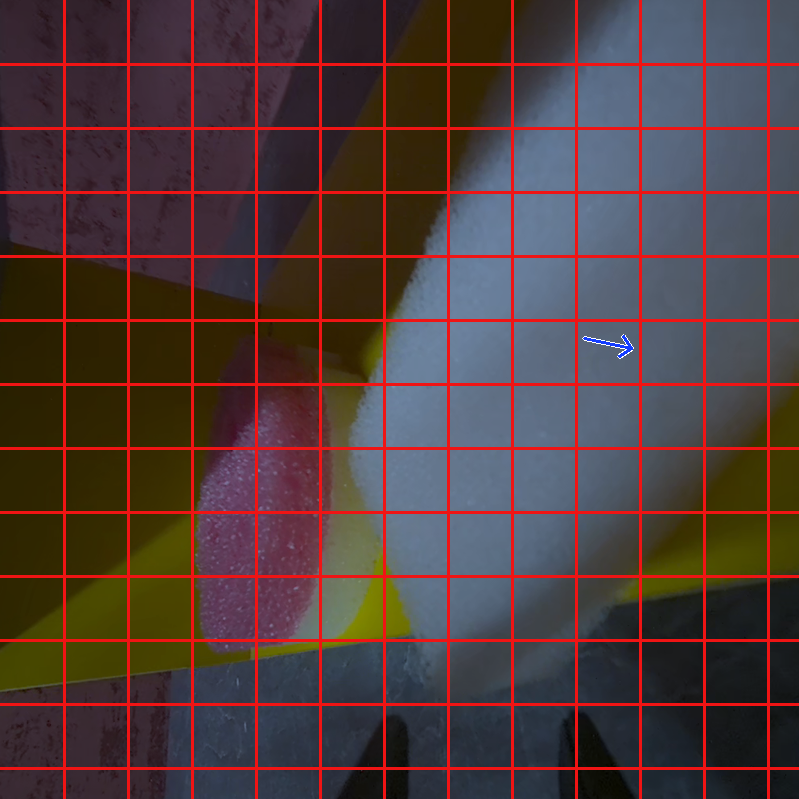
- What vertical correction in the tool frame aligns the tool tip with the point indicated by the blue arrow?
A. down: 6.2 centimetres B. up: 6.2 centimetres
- B
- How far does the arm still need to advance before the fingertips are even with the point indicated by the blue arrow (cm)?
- 1.9 centimetres
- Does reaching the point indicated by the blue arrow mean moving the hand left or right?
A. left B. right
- B
